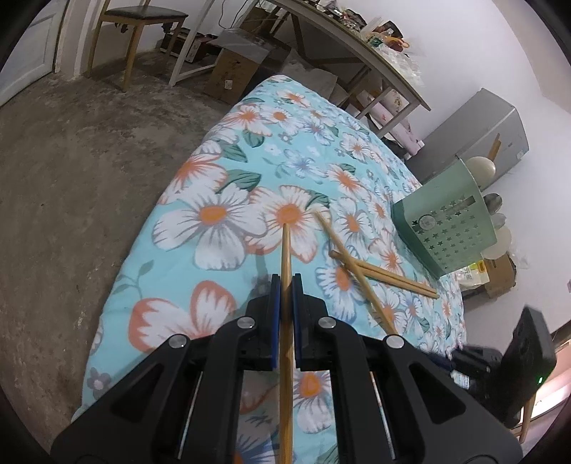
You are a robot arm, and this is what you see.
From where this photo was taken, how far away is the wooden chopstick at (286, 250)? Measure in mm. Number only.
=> 130
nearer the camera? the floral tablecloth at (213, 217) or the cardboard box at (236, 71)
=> floral tablecloth
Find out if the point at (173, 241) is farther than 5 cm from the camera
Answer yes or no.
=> yes
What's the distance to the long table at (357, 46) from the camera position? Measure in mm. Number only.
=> 652
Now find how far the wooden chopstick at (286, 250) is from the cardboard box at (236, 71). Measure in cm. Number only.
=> 122.0
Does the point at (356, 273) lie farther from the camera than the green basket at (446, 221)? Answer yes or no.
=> no
